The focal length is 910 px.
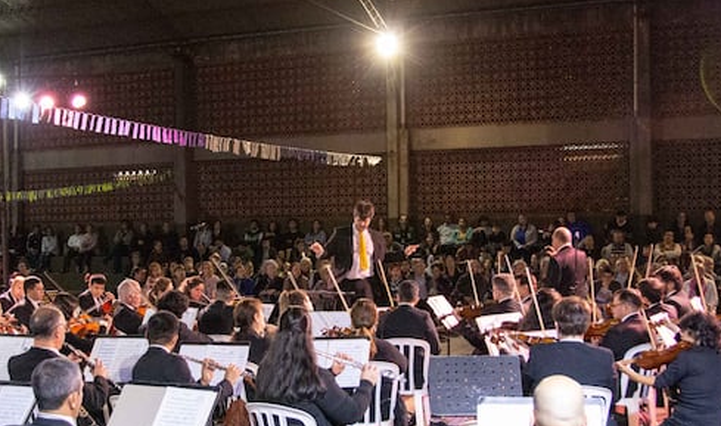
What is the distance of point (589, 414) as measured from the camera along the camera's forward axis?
4.12 m

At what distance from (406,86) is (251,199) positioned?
4.09 metres

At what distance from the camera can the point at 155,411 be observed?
412 cm

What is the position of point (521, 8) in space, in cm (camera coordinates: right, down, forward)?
(292, -373, 1687)

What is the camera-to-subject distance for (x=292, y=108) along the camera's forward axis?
18.7m

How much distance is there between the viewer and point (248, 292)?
14013 millimetres

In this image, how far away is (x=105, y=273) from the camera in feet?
60.9

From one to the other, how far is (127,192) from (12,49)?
4.10 meters

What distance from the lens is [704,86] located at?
1617 cm

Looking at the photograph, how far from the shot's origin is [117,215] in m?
20.3

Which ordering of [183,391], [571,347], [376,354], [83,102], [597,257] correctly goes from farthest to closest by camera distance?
1. [83,102]
2. [597,257]
3. [376,354]
4. [571,347]
5. [183,391]

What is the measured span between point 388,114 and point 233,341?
11.7 m

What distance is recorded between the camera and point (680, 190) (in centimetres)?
1638

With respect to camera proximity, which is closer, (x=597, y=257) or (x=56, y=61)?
(x=597, y=257)

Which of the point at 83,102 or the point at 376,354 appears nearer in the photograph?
the point at 376,354

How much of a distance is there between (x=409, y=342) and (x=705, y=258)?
5713mm

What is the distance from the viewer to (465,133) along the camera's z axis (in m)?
17.5

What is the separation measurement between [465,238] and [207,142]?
508 cm

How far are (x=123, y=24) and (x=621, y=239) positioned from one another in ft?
35.1

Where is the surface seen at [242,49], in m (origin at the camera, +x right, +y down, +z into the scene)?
(-2.47, -3.42, 18.98)

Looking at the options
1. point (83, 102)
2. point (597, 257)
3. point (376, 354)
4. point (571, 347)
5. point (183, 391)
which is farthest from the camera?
point (83, 102)

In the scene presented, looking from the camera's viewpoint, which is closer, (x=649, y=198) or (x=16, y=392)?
(x=16, y=392)

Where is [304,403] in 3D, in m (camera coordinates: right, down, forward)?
(-0.29, 0.98, 4.66)
